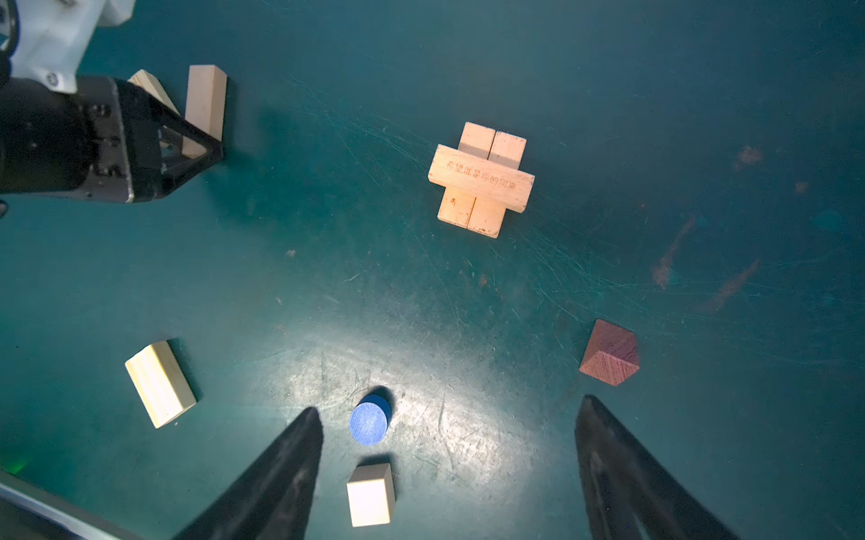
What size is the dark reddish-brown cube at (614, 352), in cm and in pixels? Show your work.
Real size ≈ 4.0 cm
Edges: (604, 381), (623, 328)
Apparent size = √((623 − 604)² + (381 − 328)²) = 56 px
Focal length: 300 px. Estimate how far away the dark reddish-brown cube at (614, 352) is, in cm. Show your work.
Distance = focal length × real size ÷ apparent size = 300 × 4.0 ÷ 56 = 21.4 cm
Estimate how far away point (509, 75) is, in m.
0.252
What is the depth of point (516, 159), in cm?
23.4
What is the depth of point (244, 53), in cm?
27.6
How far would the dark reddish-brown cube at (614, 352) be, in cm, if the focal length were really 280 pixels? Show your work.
Distance = focal length × real size ÷ apparent size = 280 × 4.0 ÷ 56 = 20.0 cm
